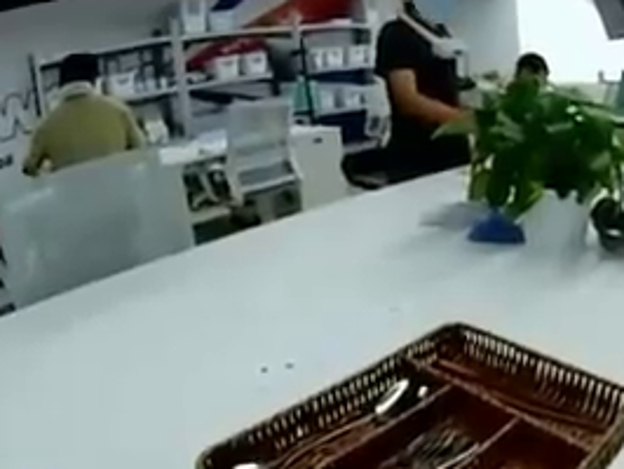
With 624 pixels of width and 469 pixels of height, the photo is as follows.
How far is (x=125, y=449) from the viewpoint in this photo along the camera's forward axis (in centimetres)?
49.0

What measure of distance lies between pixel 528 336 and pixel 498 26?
19.850 feet

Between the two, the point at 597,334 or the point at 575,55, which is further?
the point at 575,55

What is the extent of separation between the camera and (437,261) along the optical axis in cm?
89.4

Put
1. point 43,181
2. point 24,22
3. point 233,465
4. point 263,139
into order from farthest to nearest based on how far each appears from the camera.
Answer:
1. point 24,22
2. point 263,139
3. point 43,181
4. point 233,465

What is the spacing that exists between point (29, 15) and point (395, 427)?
5.78 meters

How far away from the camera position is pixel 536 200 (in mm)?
822

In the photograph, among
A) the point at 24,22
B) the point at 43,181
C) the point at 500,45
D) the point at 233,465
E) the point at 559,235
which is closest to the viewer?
the point at 233,465

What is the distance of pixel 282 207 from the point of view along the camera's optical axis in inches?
128.51

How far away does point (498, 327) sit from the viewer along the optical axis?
644 mm

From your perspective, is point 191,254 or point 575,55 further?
point 575,55

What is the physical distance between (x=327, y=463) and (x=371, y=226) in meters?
0.79

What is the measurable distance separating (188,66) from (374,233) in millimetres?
4816

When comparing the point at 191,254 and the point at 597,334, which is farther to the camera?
the point at 191,254

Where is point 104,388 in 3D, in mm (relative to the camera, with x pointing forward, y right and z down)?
(617, -288, 206)

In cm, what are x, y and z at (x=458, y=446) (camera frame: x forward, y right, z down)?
(43.0, 14.1, 20.2)

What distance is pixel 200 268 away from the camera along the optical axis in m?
1.03

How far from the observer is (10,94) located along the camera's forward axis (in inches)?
179.11

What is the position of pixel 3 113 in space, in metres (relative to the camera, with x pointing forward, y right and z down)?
(4.540, -3.354, -1.377)

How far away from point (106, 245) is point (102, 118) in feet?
4.33

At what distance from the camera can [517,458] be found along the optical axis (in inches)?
15.58

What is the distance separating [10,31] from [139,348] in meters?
5.36

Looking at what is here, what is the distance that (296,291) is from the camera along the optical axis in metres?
0.85
